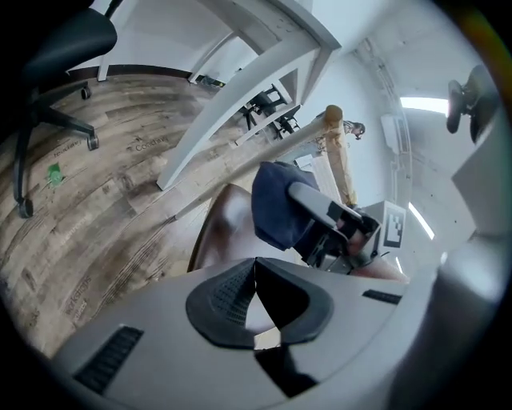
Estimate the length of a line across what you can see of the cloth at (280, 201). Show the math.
Real size ≈ 11.7 cm
Edge pixels: (269, 243), (291, 165)
Apparent size = √((291 − 269)² + (243 − 165)²) = 81 px
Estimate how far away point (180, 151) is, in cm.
33.2
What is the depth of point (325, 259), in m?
0.136
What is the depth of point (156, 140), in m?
0.523
